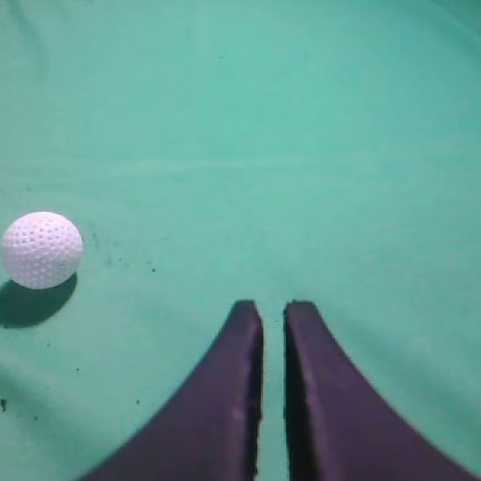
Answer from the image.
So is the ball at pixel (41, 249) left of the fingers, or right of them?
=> Left
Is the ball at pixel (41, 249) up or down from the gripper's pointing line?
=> Down
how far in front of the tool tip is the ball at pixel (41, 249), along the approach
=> About 155 millimeters
